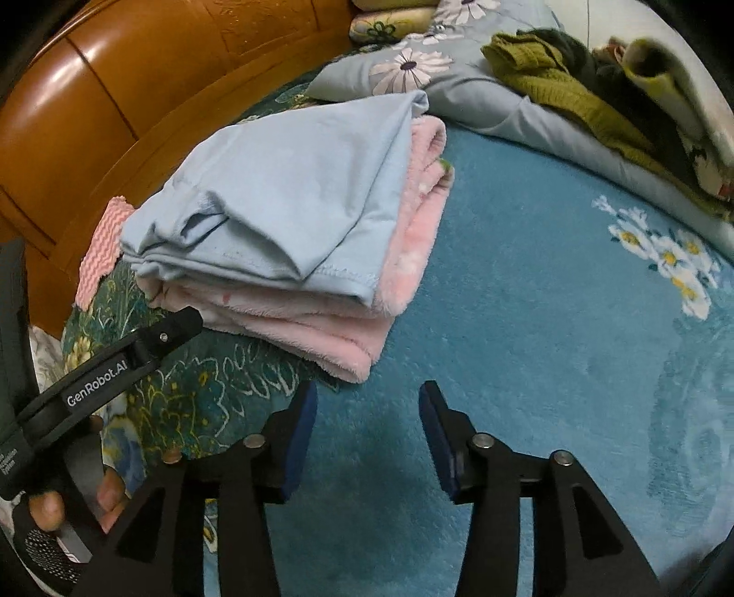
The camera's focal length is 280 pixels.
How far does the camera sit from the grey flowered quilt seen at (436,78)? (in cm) 26
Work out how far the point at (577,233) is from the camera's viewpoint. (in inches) 8
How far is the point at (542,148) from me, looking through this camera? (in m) 0.24
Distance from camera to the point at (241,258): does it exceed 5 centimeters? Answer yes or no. yes
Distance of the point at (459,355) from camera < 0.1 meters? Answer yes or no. no
